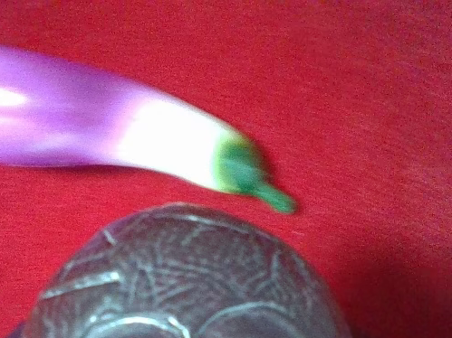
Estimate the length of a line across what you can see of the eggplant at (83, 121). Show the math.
Physical size: about 4.1 cm
Edge pixels: (76, 164), (93, 69)
Apparent size = sqrt((93 - 76)^2 + (164 - 69)^2) = 97 px
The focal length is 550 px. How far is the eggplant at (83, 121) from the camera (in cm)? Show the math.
Depth = focal length * physical size / apparent size = 550 * 4.1 / 97 = 23.2 cm
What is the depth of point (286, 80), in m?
0.257
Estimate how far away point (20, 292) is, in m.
0.290
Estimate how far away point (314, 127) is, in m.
0.260
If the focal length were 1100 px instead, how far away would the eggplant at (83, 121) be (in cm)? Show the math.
Depth = focal length * physical size / apparent size = 1100 * 4.1 / 97 = 46.5 cm
